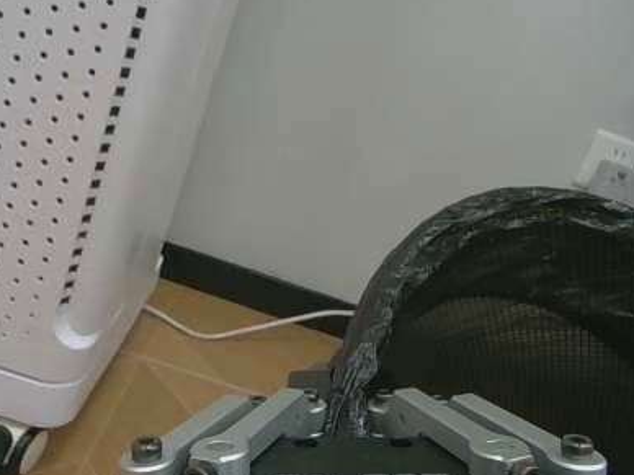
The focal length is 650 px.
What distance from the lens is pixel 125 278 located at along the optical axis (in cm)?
56.1

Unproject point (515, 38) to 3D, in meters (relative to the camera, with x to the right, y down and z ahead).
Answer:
(0.274, -0.276, 0.890)

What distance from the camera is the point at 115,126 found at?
0.458 metres

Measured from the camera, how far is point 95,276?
49.9cm

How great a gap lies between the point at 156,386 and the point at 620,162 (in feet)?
2.313

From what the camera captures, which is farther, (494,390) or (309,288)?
(309,288)

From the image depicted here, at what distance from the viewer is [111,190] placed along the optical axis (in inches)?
18.65

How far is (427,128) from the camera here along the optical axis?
0.928 m

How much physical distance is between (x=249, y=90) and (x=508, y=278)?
0.707 meters

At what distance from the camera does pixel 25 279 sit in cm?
48.3

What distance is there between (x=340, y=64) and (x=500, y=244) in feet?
2.274

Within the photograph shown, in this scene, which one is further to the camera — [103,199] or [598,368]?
[103,199]

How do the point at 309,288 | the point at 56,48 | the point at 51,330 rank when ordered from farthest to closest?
the point at 309,288, the point at 51,330, the point at 56,48

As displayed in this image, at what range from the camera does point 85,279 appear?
0.496m

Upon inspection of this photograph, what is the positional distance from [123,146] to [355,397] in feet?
1.096

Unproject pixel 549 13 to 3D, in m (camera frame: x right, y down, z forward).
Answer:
(0.319, -0.307, 0.880)

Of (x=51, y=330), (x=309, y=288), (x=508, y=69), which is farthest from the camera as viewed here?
(x=309, y=288)

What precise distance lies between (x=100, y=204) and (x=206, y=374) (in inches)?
14.77

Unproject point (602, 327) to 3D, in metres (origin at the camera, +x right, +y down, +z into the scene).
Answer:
(0.123, 0.039, 0.278)

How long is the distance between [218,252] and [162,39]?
57.1 centimetres

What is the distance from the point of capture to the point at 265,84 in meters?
0.913

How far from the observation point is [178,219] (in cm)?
97.4

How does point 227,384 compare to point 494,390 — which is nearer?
point 494,390
